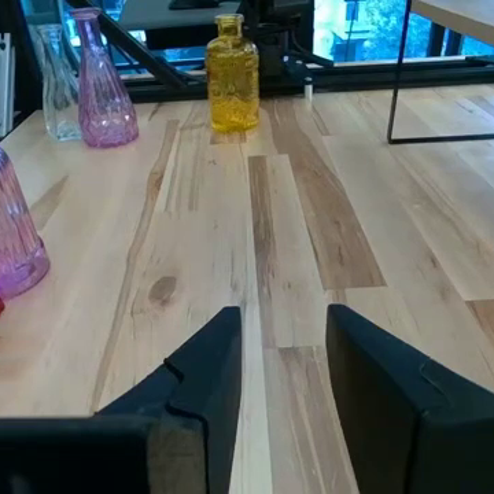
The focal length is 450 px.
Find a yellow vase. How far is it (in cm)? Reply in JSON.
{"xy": [232, 55], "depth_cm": 50.9}
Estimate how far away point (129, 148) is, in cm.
53.0
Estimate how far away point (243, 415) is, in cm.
22.7
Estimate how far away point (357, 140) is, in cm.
51.6
